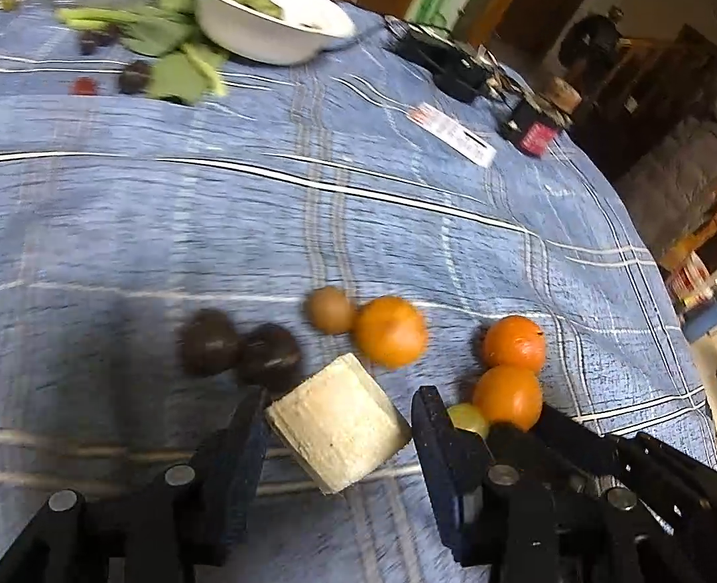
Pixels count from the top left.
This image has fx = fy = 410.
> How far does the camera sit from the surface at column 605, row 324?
~28.3 centimeters.
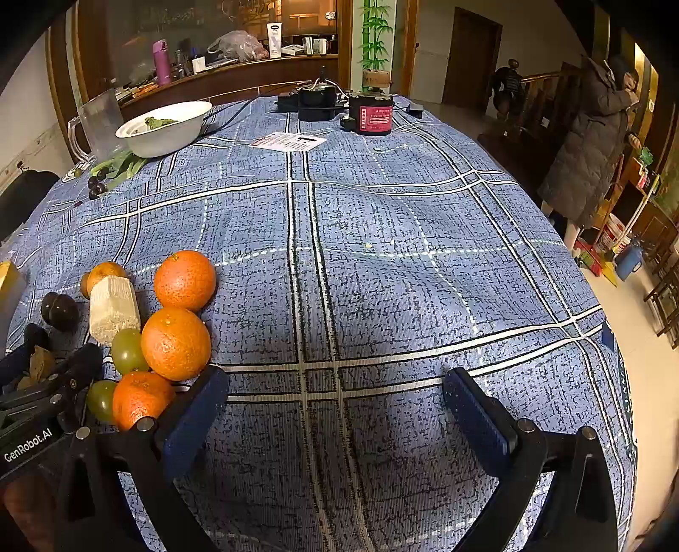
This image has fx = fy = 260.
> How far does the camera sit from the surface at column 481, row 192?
~19.2 centimeters.
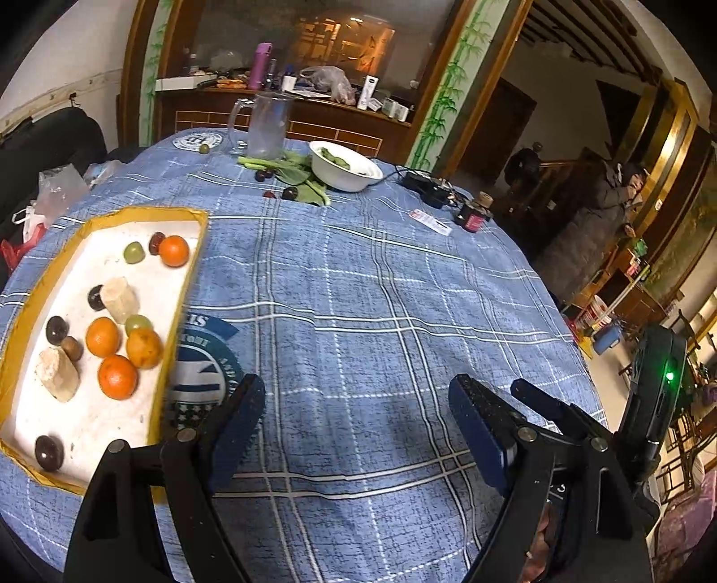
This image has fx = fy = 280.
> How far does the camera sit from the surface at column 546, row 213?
~274.1 centimeters.
